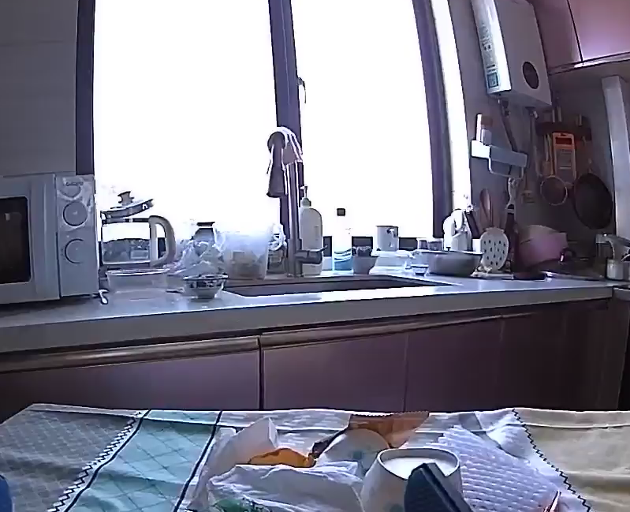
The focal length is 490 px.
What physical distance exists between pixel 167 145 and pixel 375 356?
36.13 inches

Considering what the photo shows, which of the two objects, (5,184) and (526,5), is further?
(526,5)

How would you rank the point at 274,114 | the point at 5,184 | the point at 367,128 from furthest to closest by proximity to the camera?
the point at 367,128 → the point at 274,114 → the point at 5,184

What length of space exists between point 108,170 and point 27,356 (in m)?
0.835

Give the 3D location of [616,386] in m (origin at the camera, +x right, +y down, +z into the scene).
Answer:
(1.114, 0.391, 1.451)

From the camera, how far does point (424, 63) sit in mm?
1989

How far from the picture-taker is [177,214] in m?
1.434

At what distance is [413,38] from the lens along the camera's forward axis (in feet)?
6.477

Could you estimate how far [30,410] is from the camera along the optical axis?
1.600 feet

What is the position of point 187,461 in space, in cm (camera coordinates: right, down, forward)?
(-11.3, 18.7, 40.1)

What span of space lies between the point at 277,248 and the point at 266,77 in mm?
633

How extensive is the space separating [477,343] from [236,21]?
4.187ft

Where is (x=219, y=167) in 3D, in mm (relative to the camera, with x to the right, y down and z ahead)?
(-294, -286, 1511)

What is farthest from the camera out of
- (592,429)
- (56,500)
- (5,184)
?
(5,184)

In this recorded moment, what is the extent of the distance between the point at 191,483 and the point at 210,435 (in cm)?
9.9

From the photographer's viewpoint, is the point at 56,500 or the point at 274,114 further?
the point at 274,114

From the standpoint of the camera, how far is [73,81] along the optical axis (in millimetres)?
1175

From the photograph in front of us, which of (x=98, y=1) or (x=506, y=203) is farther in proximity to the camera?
(x=506, y=203)

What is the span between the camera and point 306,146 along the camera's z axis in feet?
5.557

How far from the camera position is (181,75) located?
145.0cm

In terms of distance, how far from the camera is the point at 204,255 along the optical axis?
1316 millimetres

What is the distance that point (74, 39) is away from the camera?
1169 mm

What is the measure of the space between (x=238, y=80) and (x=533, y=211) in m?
1.396
